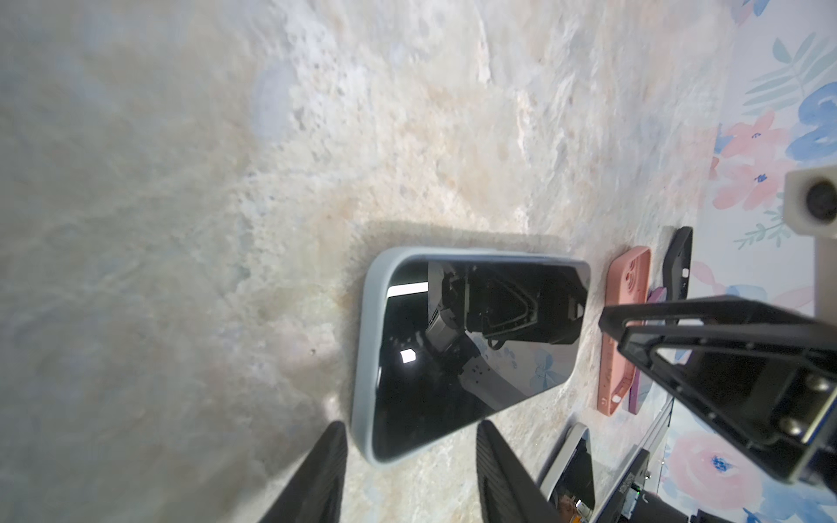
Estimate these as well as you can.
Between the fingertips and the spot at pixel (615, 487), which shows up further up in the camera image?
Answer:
the fingertips
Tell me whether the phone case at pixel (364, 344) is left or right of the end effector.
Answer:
left
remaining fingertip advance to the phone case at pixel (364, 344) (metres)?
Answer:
about 0.014 m
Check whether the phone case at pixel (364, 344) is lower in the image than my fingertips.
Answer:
no
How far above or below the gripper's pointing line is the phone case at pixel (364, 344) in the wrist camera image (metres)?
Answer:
up: 0.023 m
